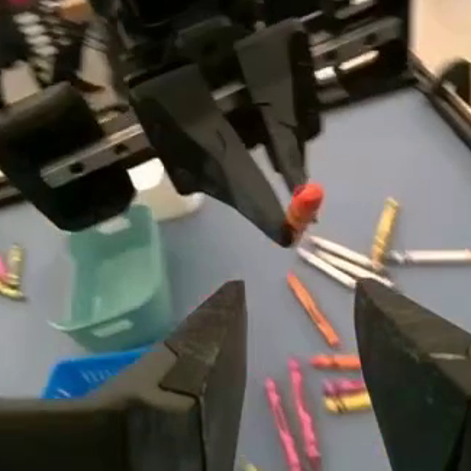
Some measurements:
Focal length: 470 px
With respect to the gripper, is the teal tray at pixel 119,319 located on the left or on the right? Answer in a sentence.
To grasp the teal tray at pixel 119,319, the jaws have to slide left.
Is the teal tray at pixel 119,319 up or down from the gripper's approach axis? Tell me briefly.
You'd move down.
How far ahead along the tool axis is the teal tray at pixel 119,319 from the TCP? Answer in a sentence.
Along the gripper's pointing direction, the teal tray at pixel 119,319 lies ahead of the fingertips by 25.5 centimeters.
